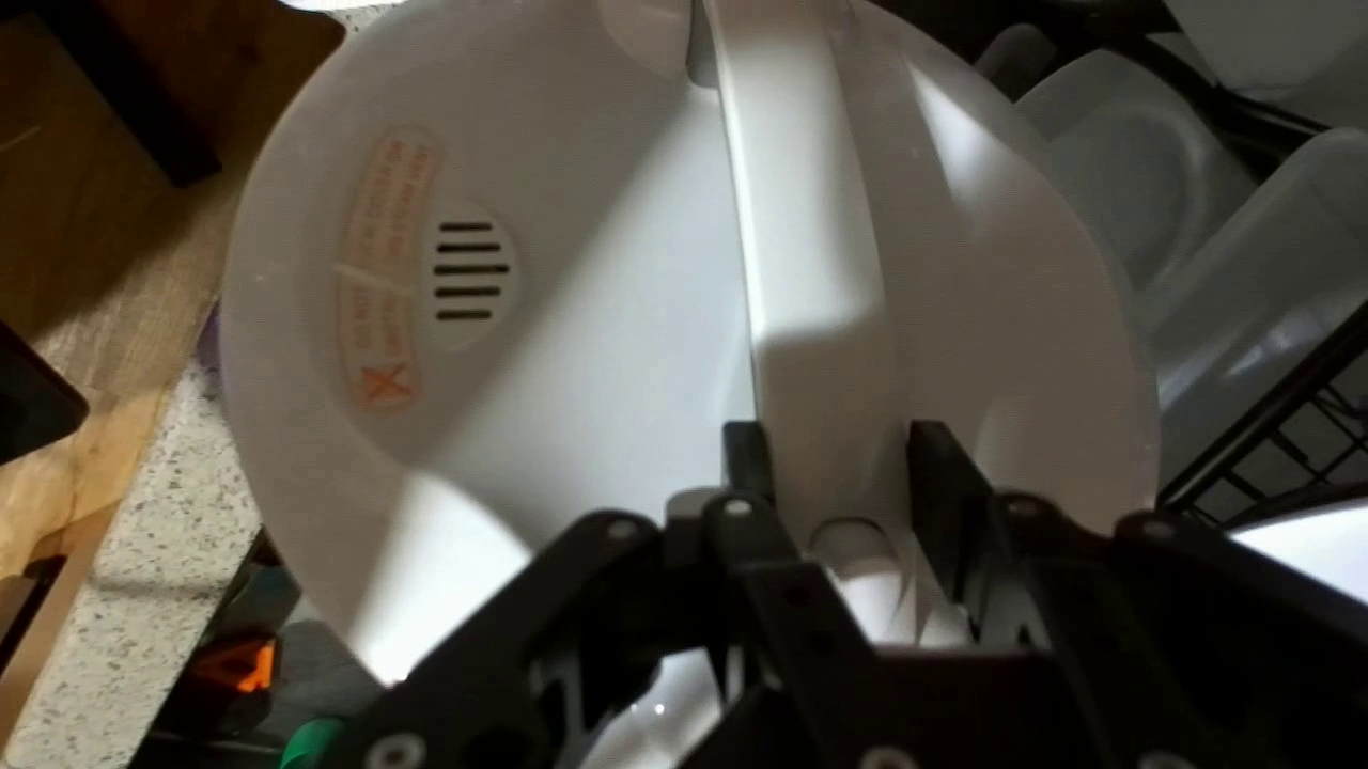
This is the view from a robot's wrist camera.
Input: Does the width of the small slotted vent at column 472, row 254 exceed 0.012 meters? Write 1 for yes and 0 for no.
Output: 1
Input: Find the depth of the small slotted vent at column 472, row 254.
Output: The camera sees the small slotted vent at column 472, row 254 at a depth of 21.2 centimeters.
